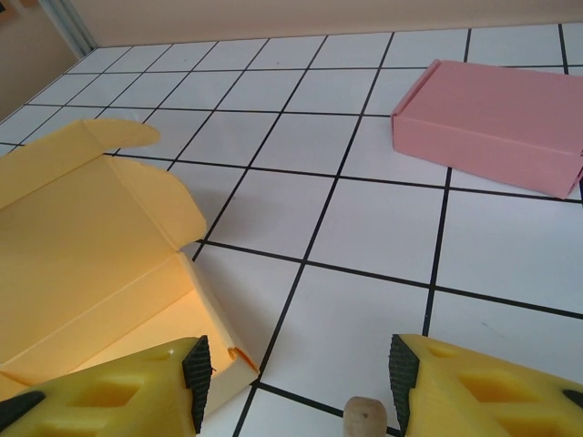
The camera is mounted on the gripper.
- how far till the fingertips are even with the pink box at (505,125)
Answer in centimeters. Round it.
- Around 23 centimeters
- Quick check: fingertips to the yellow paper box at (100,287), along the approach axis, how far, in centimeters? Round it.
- Around 13 centimeters
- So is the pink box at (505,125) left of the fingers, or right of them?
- Right
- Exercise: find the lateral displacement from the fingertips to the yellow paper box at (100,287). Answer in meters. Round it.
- Left: 0.13 meters
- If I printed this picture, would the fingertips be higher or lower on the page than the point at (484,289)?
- Lower
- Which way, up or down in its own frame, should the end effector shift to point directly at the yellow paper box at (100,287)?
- Down
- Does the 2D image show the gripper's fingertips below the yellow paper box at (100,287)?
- Yes
